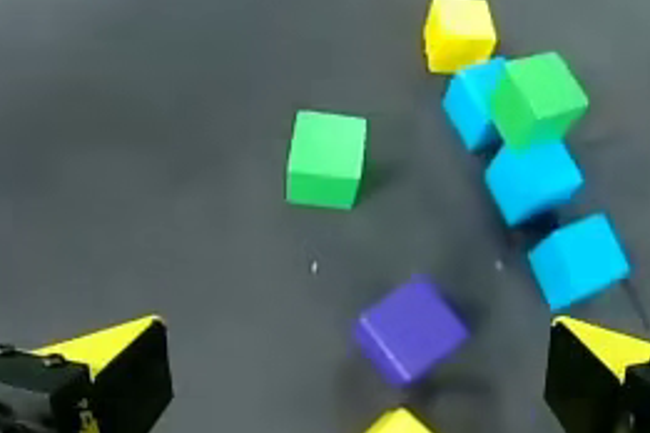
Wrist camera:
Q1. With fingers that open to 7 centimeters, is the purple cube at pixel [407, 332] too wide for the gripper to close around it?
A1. no

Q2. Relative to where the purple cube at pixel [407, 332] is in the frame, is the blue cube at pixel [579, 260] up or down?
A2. up

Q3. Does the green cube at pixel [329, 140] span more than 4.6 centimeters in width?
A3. no

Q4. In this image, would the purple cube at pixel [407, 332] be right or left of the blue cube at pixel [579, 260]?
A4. left

